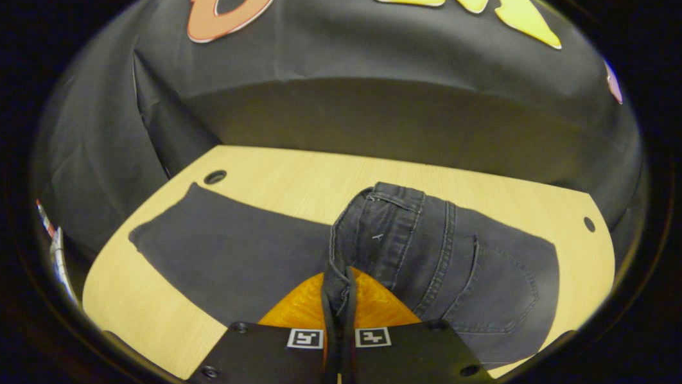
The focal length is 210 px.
I need to know which is nearer the camera, the surface at column 169, row 242 or the surface at column 512, row 148.

surface at column 169, row 242

Distance between the surface at column 462, row 175 and the surface at column 430, row 141 please
Answer in cm.

11.0

Tell me the distance from the viewpoint to the surface at column 462, row 175. Answer in cm.

38.3

Say whether the surface at column 379, row 155 is located less than 90cm from the camera that shot this.

yes

Depth estimate for the surface at column 419, row 326, please. Answer in cm.

6.5

Which one is deeper in the image, the surface at column 430, row 141 or the surface at column 277, row 244?

surface at column 430, row 141

dist the surface at column 512, row 148 to the surface at column 277, row 244? Answer in cm.

47.4

